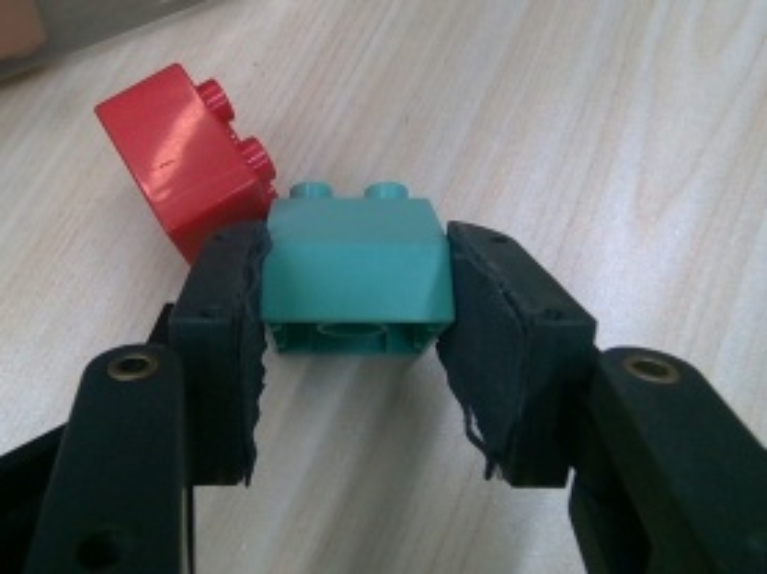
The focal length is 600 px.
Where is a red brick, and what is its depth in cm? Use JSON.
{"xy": [180, 161], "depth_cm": 10.5}
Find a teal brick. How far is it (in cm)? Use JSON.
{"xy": [354, 266], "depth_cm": 8.9}
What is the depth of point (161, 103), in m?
0.112
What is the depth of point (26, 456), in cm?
6.6
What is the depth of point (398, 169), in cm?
14.1
